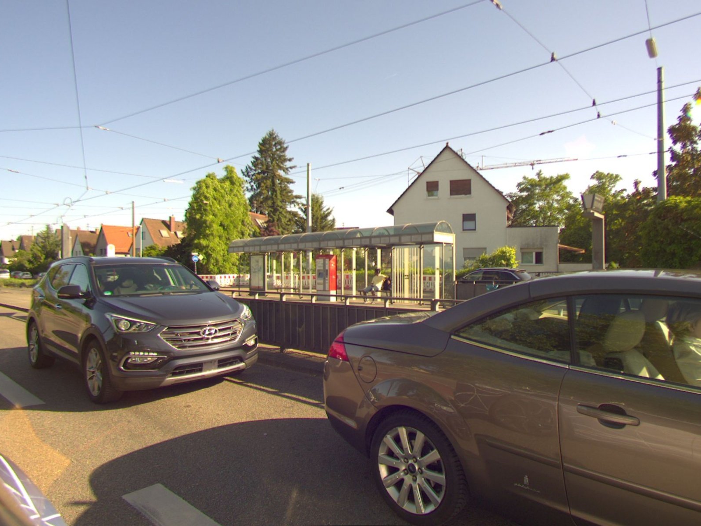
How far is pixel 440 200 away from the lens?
36236 millimetres

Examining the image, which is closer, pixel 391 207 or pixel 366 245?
pixel 366 245

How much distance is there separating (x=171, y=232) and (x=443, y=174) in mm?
54203

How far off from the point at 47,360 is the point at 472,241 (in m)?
32.3

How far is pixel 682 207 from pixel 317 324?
18955mm

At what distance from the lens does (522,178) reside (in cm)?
5633

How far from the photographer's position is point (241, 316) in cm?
556

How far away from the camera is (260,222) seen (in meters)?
67.9

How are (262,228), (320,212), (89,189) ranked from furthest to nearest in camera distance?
(320,212)
(262,228)
(89,189)

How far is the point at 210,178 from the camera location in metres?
49.7

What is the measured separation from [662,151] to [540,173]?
35.8 m

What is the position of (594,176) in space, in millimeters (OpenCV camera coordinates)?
(24426, -8394, 42973)

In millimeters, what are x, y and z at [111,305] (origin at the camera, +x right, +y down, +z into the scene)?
(-2711, 466, 5032)

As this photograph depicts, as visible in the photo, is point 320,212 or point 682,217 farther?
point 320,212

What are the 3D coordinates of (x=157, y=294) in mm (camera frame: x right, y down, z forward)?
(-2483, 392, 5718)

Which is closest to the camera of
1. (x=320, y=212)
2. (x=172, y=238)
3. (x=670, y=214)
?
(x=670, y=214)

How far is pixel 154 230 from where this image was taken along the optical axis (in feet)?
238

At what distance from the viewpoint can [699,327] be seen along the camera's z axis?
96.7 inches

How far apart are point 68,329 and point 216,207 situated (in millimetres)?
42239

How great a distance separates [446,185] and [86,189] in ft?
84.1

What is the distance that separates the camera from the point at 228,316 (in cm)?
528

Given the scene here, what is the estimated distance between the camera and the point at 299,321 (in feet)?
22.1

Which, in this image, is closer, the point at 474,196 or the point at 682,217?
the point at 682,217
